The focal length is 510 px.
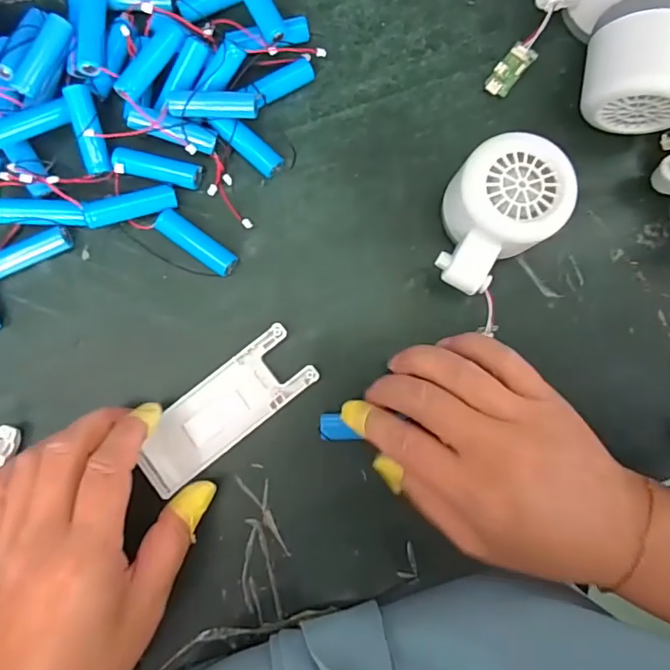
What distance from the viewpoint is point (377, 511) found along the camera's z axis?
0.295 m

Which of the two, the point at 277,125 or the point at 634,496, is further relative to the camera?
the point at 277,125

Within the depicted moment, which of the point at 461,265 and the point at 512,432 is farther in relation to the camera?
the point at 461,265

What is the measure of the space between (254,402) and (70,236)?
0.147 metres

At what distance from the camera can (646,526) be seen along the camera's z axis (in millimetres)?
241

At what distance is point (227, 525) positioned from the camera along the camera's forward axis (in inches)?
11.63

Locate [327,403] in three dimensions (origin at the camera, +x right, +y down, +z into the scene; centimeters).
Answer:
(-0.4, 3.8, 29.7)

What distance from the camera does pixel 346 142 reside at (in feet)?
0.991

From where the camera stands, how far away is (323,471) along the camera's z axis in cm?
29.6

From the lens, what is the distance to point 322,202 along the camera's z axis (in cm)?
30.1

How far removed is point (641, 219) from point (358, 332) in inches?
7.26

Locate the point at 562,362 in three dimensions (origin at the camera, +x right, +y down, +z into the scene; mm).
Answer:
(133, 15, 304)

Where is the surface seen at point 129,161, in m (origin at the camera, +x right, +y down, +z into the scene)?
(-0.120, -0.102, 0.286)

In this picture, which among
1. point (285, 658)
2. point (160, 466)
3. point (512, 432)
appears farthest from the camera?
point (160, 466)

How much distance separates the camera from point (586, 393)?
30.2 cm

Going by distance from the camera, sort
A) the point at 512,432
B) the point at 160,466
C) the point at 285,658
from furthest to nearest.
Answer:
the point at 160,466
the point at 285,658
the point at 512,432

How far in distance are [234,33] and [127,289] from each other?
16.5 cm

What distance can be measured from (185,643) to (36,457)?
13.0cm

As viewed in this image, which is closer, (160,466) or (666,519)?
(666,519)

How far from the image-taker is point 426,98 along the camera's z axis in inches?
11.97

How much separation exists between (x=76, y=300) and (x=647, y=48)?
343 millimetres

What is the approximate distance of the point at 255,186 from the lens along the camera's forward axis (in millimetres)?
300

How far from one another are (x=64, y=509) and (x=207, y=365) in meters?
0.098
